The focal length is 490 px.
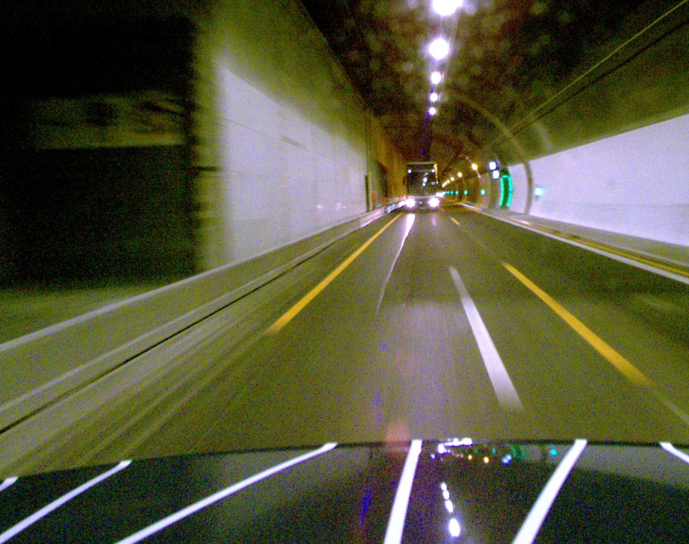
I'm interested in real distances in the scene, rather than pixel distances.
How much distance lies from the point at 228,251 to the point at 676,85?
9957 millimetres

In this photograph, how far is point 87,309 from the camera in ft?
28.8

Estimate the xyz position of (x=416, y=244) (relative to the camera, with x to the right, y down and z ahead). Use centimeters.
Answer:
(240, -92, 1565)

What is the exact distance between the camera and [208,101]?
910 centimetres

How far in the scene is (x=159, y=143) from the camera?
9.70 m

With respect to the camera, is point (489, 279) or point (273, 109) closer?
point (489, 279)

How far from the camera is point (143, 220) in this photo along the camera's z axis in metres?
9.98

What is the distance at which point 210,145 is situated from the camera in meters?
9.24

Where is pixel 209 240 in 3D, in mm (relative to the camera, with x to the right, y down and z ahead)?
(-2426, -627, 9517)

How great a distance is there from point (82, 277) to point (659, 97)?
12932mm

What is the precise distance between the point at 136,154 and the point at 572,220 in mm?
15521

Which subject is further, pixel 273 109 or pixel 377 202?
pixel 377 202

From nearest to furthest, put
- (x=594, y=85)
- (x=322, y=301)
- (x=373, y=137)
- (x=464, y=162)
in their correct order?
(x=322, y=301)
(x=594, y=85)
(x=373, y=137)
(x=464, y=162)

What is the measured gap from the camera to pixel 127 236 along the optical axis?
10.1m

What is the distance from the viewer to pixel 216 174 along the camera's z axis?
30.5ft

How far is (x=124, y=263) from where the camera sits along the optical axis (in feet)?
33.4

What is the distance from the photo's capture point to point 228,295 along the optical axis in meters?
7.47

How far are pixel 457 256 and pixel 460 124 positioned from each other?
24360 millimetres

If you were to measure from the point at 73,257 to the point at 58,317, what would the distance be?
2.42 meters

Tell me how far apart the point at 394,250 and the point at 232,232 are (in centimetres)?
541

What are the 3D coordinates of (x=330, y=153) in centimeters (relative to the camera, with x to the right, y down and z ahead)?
(-50, -489, 1978)

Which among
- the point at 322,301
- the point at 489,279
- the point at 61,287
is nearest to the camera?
the point at 322,301

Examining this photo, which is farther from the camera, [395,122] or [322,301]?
[395,122]
